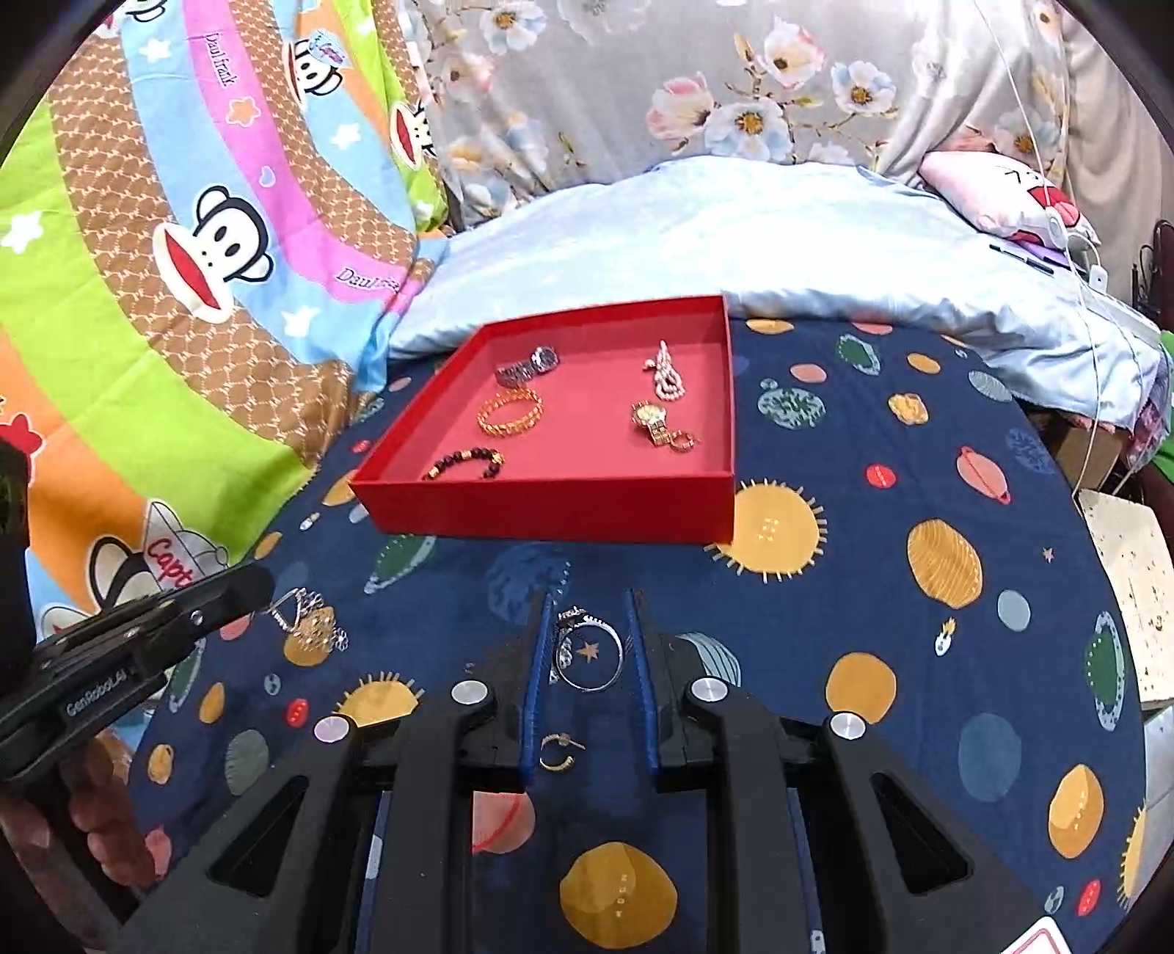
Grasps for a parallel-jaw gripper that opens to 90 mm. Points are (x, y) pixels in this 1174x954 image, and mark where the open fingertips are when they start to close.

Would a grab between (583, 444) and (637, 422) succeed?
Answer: No

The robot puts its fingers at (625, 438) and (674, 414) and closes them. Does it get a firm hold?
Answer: Yes

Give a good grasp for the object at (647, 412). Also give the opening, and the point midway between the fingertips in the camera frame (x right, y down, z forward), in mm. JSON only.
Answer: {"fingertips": [[627, 456], [685, 407]], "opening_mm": 65, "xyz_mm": [48, -44, 314]}

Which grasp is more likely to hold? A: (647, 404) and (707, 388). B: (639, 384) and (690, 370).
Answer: B

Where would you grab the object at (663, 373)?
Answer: [[642, 380], [685, 371]]

